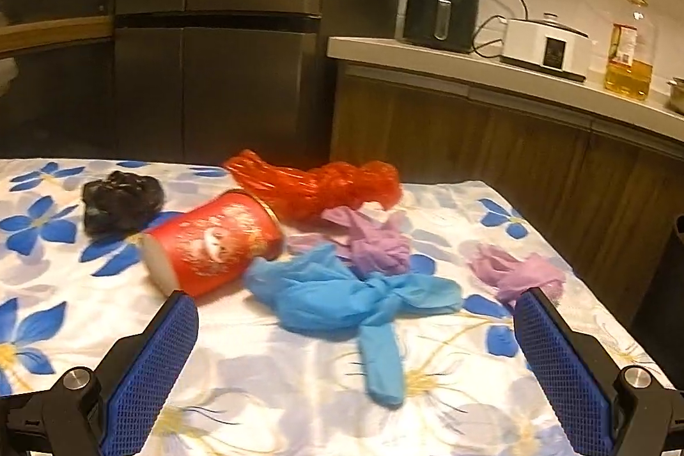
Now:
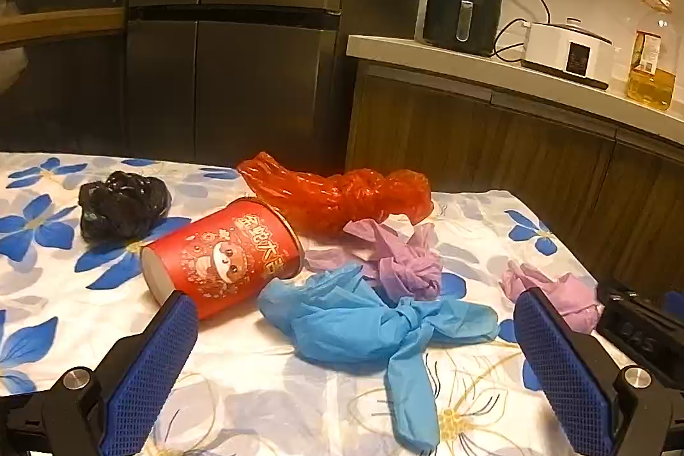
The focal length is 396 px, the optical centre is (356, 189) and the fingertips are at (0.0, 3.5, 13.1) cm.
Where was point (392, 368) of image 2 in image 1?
[363, 333]
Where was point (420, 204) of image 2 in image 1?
[391, 191]
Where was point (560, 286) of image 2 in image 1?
[524, 264]
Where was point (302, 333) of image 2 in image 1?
[283, 305]
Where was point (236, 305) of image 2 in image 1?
[227, 284]
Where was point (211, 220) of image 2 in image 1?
[202, 210]
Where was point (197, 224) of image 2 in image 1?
[190, 214]
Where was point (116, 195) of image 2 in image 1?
[115, 192]
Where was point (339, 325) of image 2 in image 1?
[314, 295]
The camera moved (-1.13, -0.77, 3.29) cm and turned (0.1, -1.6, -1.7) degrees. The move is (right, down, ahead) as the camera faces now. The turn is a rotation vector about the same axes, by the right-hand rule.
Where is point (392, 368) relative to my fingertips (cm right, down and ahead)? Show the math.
In image 1: (363, 333)
Lens distortion: too large to triangulate
Estimated depth ~ 19.8 cm
Right of the camera ~ 2.0 cm
Down from the camera ~ 9.7 cm
Offset = (right, down, depth) - fingertips = (2.0, 9.7, 19.8) - (0.0, 3.5, 13.1) = (2.0, 6.2, 6.7) cm
Between the fingers? no
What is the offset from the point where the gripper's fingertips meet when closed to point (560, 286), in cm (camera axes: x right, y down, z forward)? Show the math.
In image 1: (524, 264)
Lens distortion: too large to triangulate
Estimated depth ~ 27.2 cm
Right of the camera ~ 15.9 cm
Down from the camera ~ 7.6 cm
Offset = (right, down, depth) - fingertips = (15.9, 7.6, 27.2) - (0.0, 3.5, 13.1) = (15.9, 4.1, 14.1) cm
Between the fingers? no
